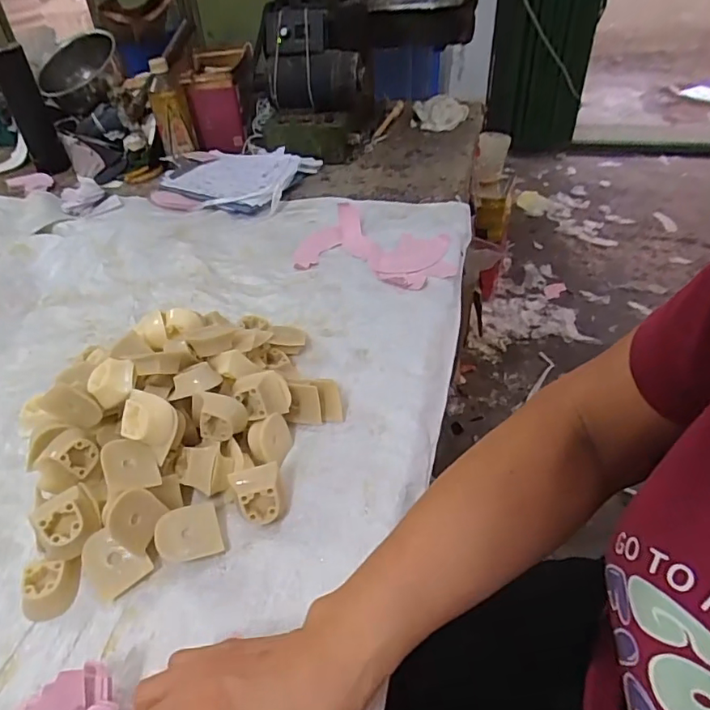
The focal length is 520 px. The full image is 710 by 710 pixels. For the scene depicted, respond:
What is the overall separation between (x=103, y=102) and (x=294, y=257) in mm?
638

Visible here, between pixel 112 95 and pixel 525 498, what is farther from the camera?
pixel 112 95

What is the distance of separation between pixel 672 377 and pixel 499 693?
11.84 inches

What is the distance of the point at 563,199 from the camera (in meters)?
2.314

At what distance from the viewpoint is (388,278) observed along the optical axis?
663 millimetres

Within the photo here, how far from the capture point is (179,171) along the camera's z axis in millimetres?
881

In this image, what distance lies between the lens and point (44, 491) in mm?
418

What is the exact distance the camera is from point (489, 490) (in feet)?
1.026

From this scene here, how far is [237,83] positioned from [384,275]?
0.528m

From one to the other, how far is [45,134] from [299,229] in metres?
0.598

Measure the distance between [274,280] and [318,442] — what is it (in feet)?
0.865

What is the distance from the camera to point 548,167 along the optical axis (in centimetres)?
246.9

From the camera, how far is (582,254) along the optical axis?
1951mm

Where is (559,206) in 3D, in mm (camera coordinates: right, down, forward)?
(843, -618, 2269)

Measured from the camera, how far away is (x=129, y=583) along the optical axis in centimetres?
38.1

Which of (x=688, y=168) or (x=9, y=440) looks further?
(x=688, y=168)

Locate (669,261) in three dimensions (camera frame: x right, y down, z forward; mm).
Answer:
(1066, -316, 1895)

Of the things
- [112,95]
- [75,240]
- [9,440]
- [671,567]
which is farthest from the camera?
[112,95]

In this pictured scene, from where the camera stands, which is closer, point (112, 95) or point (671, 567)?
point (671, 567)

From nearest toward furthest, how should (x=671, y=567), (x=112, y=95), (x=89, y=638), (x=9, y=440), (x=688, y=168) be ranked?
(x=671, y=567) < (x=89, y=638) < (x=9, y=440) < (x=112, y=95) < (x=688, y=168)

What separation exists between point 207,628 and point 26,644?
0.134 m

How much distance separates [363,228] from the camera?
0.750 metres

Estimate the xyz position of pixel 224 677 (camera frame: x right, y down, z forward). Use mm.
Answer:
(-66, 163, 255)
